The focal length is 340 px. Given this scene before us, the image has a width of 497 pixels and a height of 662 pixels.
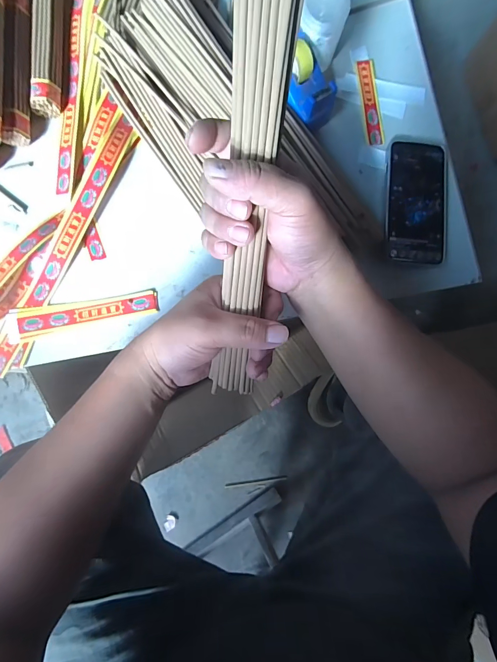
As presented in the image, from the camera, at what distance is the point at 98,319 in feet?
1.265

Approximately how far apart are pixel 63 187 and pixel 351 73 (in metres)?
0.387

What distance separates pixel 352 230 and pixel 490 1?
1.236 m

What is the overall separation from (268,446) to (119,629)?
51.6 cm

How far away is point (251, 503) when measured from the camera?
797 millimetres

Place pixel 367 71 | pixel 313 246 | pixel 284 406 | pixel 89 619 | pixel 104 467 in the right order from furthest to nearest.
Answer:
pixel 284 406
pixel 367 71
pixel 89 619
pixel 104 467
pixel 313 246

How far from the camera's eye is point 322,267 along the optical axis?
260mm

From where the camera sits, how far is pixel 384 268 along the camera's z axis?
419 millimetres

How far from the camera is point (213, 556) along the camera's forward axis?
77.1 cm

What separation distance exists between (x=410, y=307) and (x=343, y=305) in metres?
0.722

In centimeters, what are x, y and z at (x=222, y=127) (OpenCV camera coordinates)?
(-1.8, -14.2, 23.7)

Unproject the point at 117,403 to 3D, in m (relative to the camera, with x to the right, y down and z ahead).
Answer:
(-0.106, 0.058, 0.274)

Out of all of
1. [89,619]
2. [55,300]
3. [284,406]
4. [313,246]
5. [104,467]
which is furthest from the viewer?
[284,406]

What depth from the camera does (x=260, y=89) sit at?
0.690 ft

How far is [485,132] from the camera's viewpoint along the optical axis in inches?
36.22

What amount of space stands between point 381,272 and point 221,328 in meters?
0.256

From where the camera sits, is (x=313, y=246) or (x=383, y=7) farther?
(x=383, y=7)

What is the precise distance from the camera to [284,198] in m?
0.219

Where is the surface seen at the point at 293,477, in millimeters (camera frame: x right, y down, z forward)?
(108, 354, 820)

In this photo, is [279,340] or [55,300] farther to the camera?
[55,300]

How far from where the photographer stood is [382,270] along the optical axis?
1.376ft

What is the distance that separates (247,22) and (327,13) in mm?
266
